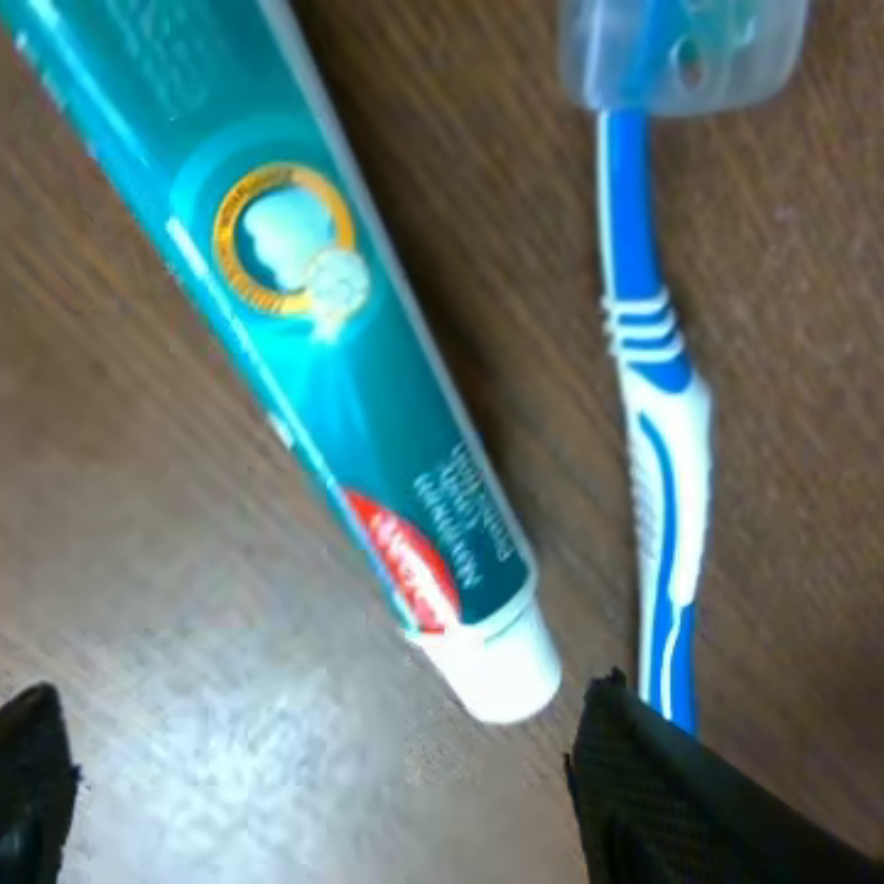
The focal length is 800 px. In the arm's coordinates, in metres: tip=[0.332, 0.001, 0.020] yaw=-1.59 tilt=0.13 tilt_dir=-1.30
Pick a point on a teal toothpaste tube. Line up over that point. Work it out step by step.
Teal toothpaste tube: at (182, 82)
Going straight down, the gripper lands at: (296, 575)
Error right in the image ≈ -0.012 m
Error up in the image ≈ 0.071 m
Image right, in the arm's axes = (cos(yaw), sin(yaw)) = (cos(-1.59), sin(-1.59)) = (-0.019, -1.000)
Image up, in the arm's axes = (-sin(yaw), cos(yaw)) = (1.000, -0.019)
Move = error right × image right + error up × image up = -0.012 × (-0.019, -1.000) + 0.071 × (1.000, -0.019) = (0.071, 0.011) m
Target = tip + move = (0.332, 0.001) + (0.071, 0.011) = (0.403, 0.012) m
Length of the move = √(0.071² + 0.011²) = 0.072 m
Lined up before moving (within 0.02 m)? 0.072 ≥ 0.02, so no
